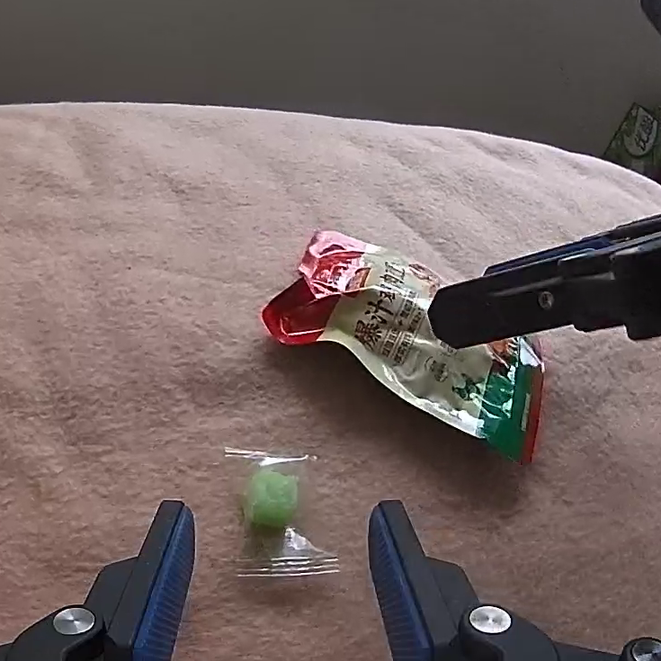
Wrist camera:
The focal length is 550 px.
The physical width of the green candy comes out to 1.4 centimeters.
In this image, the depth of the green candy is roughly 13.5 centimeters.
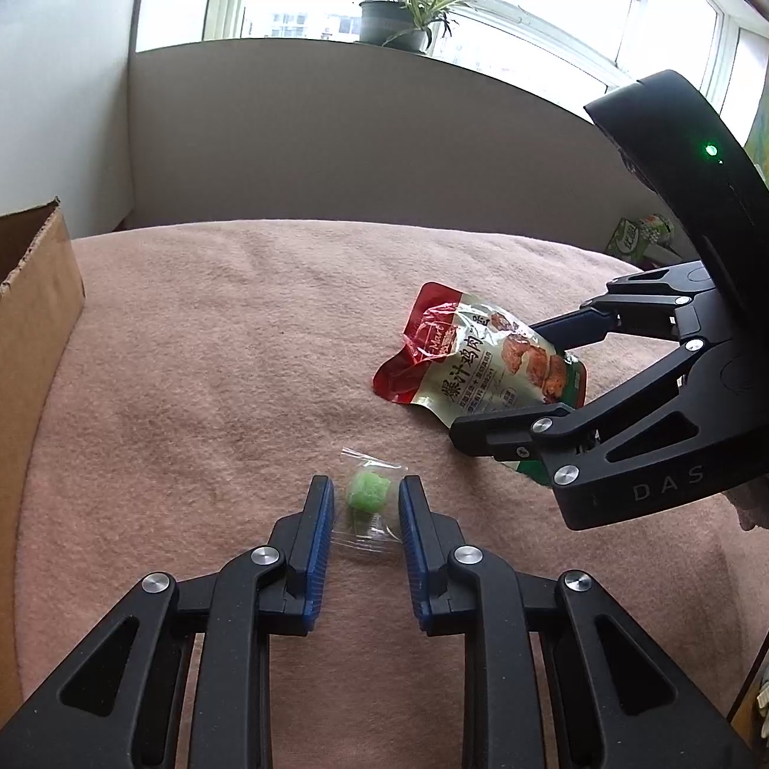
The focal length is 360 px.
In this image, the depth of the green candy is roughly 12.4 centimeters.
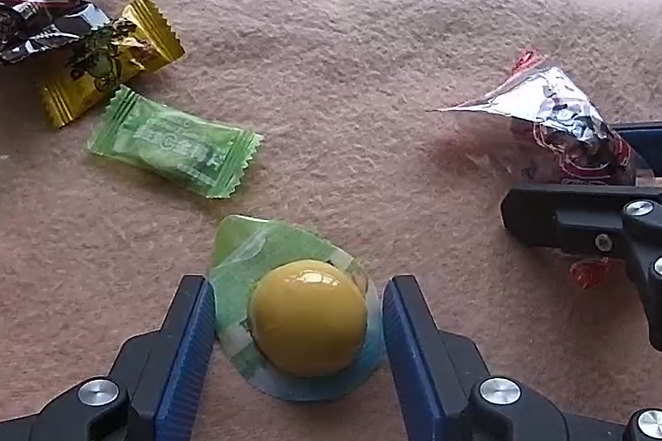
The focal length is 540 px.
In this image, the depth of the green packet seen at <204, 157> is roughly 14.7 centimeters.
